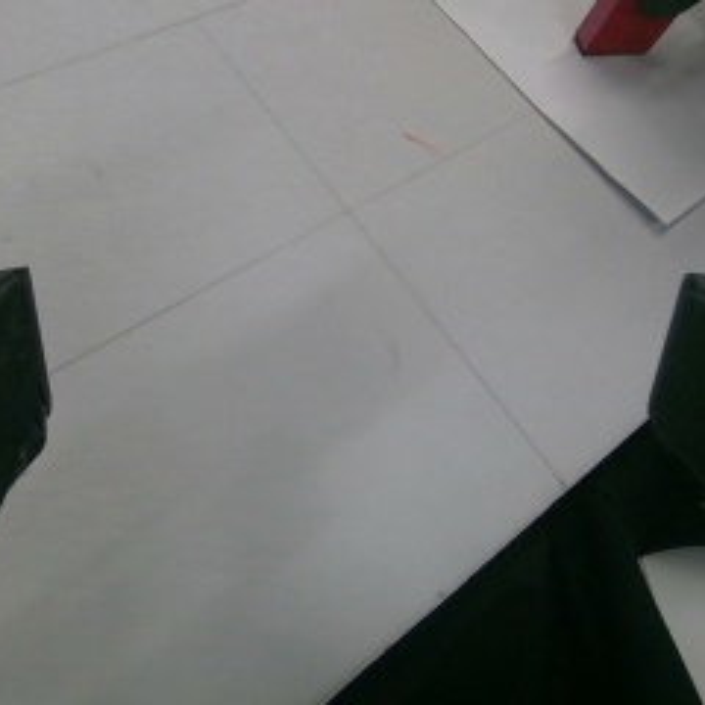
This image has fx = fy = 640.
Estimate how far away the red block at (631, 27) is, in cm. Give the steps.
Actual size ~ 3.4 cm
Opposite edges: (580, 27), (665, 27)
Size in the image = 665 - 580 = 85 px
Depth = focal length * actual size / size in the image = 640 * 3.4 / 85 = 25.6 cm
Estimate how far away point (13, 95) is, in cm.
19.7
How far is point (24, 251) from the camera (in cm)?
17.8
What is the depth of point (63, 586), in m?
0.15
